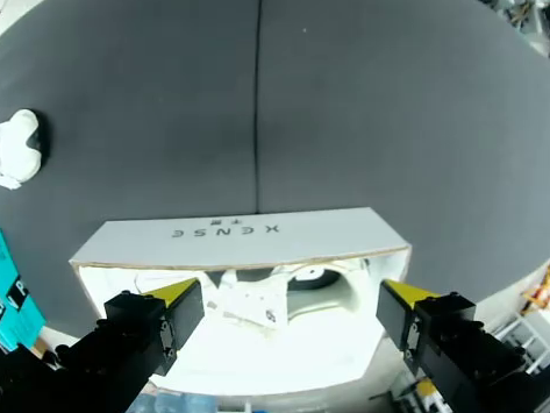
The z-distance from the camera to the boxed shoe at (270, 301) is 0.23 m.
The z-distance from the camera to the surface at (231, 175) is 0.28 m.
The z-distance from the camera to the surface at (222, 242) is 0.25 m.
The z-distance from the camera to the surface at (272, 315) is 0.23 m.
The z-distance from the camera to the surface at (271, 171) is 0.29 m.
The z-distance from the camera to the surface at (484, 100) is 0.26 m.
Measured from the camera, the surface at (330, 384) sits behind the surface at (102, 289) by 0.08 m.
